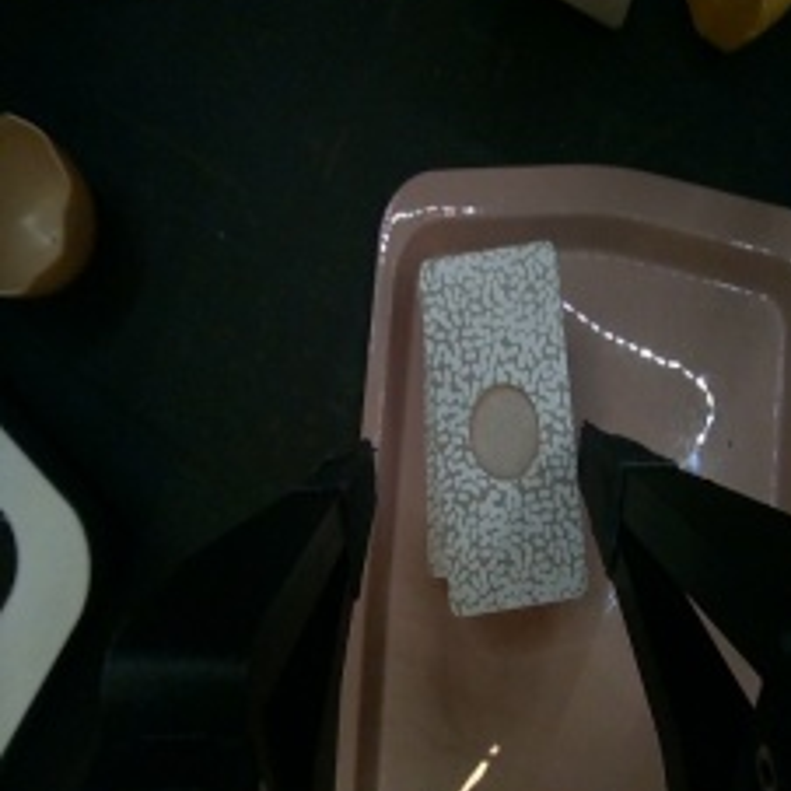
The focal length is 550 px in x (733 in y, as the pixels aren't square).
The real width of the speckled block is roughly 4.1 cm.
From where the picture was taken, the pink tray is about 19.2 cm away.
